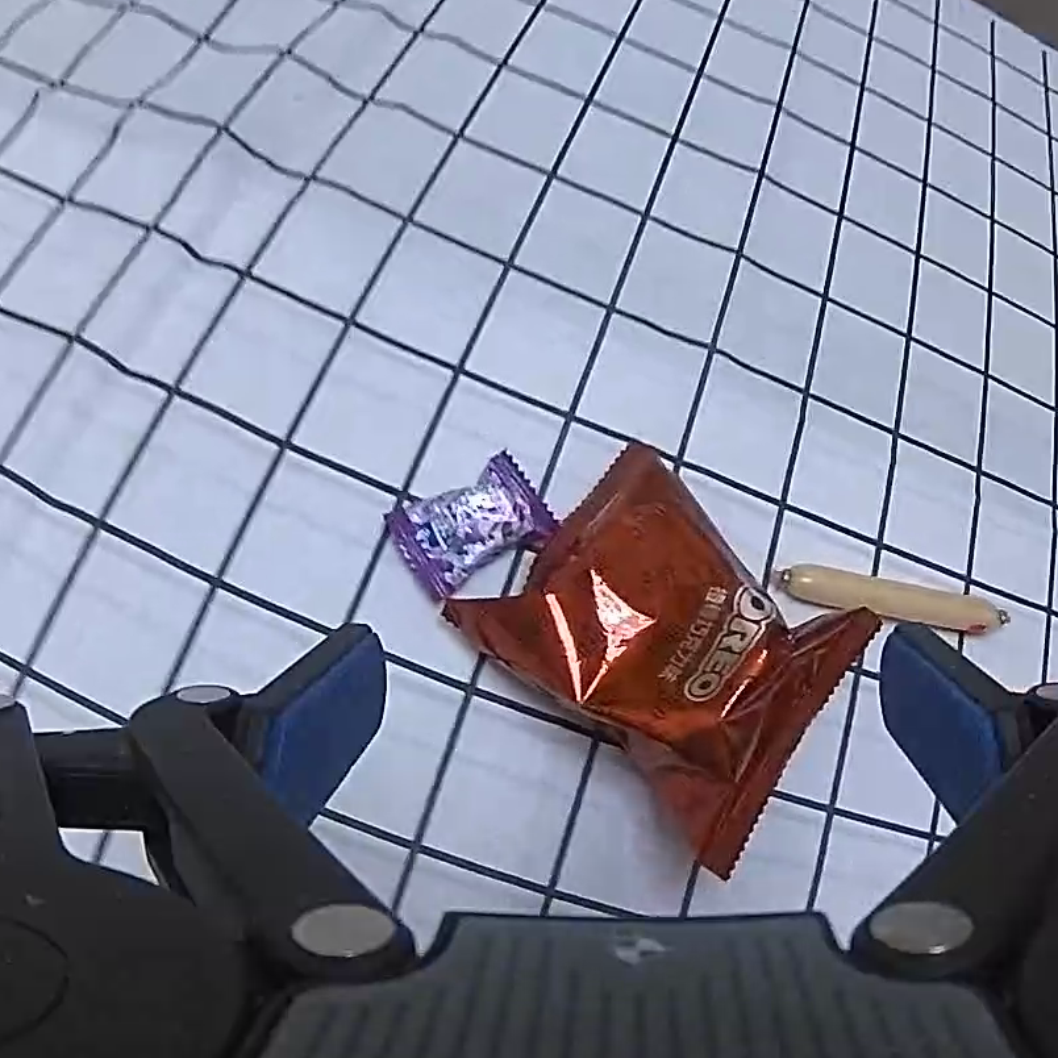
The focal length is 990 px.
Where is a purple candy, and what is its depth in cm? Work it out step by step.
Position in the image: (444, 534)
Edges: (405, 561), (532, 487)
Size in the image = √((532 - 405)² + (561 - 487)²) = 147 px
Actual size ≈ 4.2 cm
Distance from the camera = focal length × actual size / size in the image = 990 × 4.2 / 147 = 28.3 cm
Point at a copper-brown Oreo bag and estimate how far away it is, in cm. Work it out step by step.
Position in the image: (641, 623)
Edges: (564, 521), (795, 746)
Size in the image = √((795 - 564)² + (746 - 521)²) = 322 px
Actual size ≈ 8.4 cm
Distance from the camera = focal length × actual size / size in the image = 990 × 8.4 / 322 = 25.8 cm
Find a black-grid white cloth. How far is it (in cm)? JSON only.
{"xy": [261, 130], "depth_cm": 31.5}
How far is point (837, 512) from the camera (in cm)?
32.0
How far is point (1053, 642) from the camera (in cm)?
32.3
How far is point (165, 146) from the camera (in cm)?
29.9
